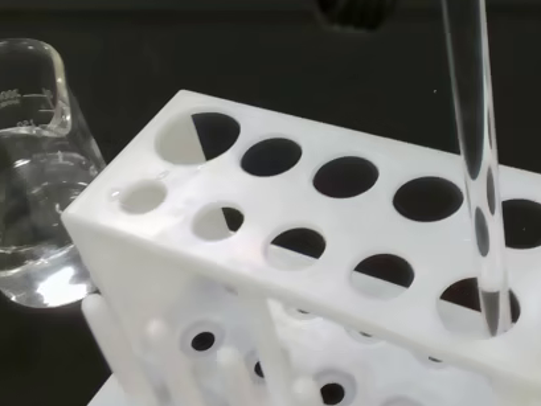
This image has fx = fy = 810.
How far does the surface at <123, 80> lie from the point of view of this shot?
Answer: 48.1 cm
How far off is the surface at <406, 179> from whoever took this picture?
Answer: 25.4 cm
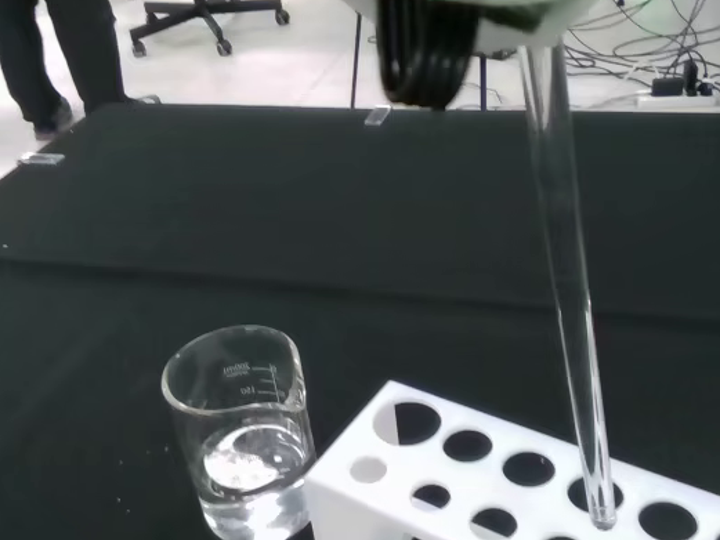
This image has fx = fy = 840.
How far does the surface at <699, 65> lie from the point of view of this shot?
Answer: 305.1 cm
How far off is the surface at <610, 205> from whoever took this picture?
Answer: 69.7 cm
